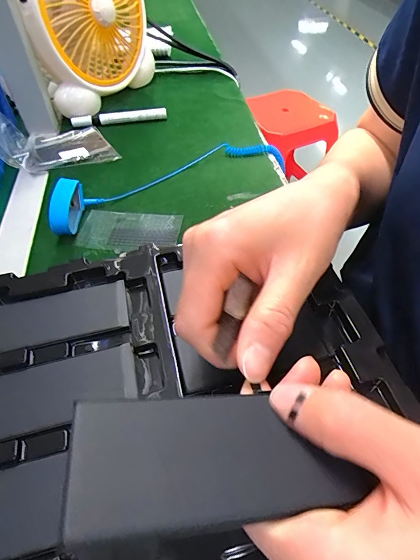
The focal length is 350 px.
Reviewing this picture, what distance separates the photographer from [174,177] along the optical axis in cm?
44.1

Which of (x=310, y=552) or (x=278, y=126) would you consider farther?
(x=278, y=126)

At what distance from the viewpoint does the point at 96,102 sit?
54.7 cm

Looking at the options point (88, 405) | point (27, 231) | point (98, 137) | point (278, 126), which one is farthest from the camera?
point (278, 126)

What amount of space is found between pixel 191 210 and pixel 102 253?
112 mm

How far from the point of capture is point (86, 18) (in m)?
0.48

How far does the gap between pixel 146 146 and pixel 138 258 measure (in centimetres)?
27.2

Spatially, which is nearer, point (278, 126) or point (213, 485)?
point (213, 485)

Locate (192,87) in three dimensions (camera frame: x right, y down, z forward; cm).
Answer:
(-3.0, -33.7, 60.7)

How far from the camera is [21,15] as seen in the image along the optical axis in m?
0.41

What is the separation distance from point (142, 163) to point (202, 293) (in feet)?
1.17

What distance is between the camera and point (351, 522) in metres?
0.10

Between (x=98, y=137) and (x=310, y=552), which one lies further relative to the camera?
(x=98, y=137)

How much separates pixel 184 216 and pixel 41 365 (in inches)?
8.88

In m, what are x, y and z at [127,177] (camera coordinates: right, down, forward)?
(-0.107, -0.132, 0.447)

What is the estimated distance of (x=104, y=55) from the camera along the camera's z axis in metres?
0.55

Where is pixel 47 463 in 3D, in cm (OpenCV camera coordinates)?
(-9.0, 10.2, 19.2)

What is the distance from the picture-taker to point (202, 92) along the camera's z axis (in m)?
0.59

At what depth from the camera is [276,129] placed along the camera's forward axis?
3.870 feet

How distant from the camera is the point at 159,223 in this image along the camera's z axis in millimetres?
383

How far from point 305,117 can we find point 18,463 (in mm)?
1325

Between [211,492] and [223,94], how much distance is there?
1.999ft

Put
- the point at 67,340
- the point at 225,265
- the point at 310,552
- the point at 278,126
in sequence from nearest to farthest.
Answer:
1. the point at 310,552
2. the point at 225,265
3. the point at 67,340
4. the point at 278,126
